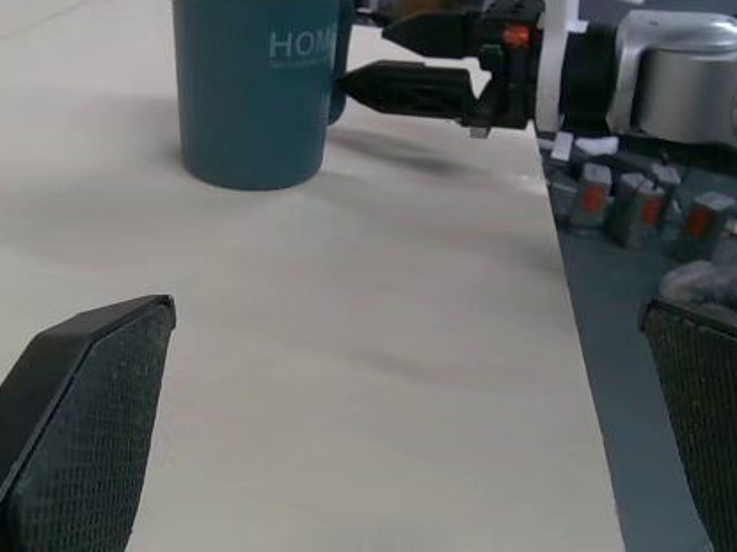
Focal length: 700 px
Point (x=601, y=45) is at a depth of 35.5 centimeters.
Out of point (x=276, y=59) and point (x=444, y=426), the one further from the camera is point (x=276, y=59).
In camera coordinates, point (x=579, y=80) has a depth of 35.9 centimeters.
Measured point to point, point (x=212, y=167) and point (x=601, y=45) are 20.7 centimeters apart.
